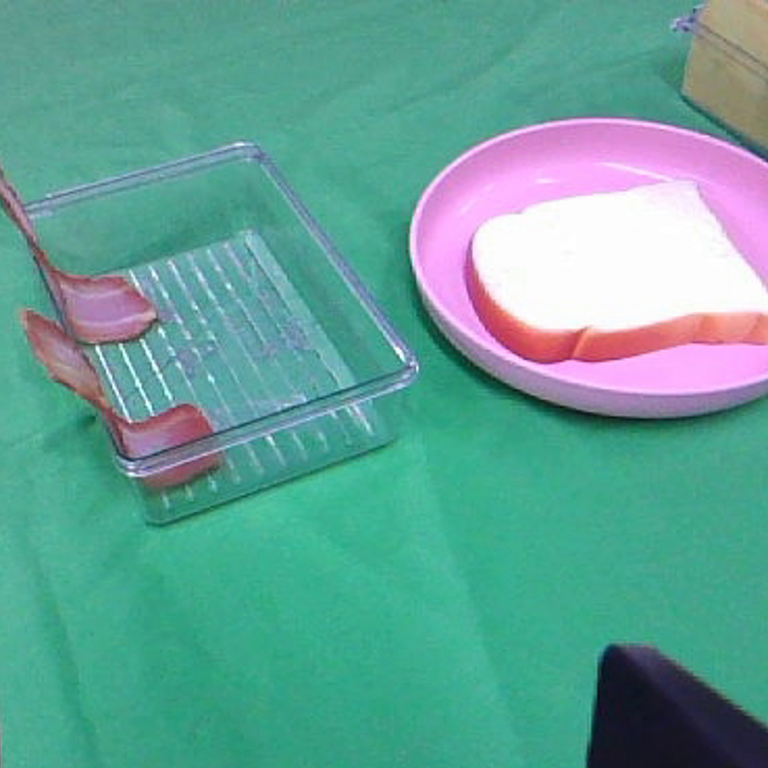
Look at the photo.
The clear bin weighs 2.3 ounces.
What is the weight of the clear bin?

2.3 ounces

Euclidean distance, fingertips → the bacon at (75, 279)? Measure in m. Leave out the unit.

0.449

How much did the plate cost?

Can't tell from the photo

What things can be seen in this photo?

Bacon strips, clear bin, bread slice, pink plate, green cloth, part of another container, dark gripper tip

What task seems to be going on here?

A robot seems to be putting together a sandwich from pretend food.

